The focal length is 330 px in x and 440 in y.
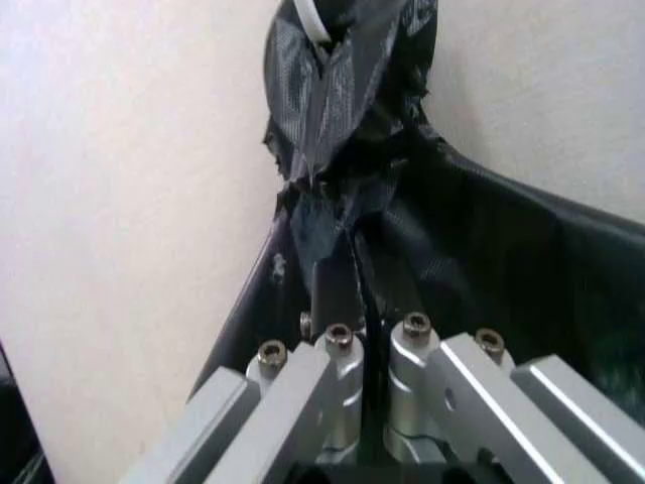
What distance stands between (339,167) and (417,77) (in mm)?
34

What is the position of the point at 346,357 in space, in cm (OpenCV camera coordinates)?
(0.7, 2.2, 8.5)

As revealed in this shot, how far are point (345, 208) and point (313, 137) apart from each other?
0.88 inches

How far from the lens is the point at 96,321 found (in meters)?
0.303

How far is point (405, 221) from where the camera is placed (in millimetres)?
124

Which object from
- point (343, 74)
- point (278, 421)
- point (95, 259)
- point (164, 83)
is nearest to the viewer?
point (278, 421)

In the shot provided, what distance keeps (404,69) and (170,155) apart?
0.577 feet

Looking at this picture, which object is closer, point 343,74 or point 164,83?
point 343,74

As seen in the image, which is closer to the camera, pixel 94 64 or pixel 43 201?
pixel 94 64

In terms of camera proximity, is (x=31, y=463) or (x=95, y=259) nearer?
(x=95, y=259)

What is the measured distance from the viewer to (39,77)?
279 millimetres

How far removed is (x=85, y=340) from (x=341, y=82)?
1.115ft

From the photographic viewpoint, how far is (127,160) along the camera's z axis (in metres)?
0.246

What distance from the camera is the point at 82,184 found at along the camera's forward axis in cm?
27.8

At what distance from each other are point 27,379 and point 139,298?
291 millimetres

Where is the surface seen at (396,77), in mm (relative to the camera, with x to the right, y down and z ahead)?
(24, -40, 105)

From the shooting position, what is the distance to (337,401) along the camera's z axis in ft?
0.270

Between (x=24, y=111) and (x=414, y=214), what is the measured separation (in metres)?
0.364

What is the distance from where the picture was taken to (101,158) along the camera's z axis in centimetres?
26.0

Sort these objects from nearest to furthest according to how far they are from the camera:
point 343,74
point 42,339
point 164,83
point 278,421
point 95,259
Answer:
point 278,421, point 343,74, point 164,83, point 95,259, point 42,339

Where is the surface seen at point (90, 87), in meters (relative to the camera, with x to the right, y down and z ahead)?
(-0.178, -0.090, 0.251)

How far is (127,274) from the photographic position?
0.269m

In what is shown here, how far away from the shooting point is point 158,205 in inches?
9.32
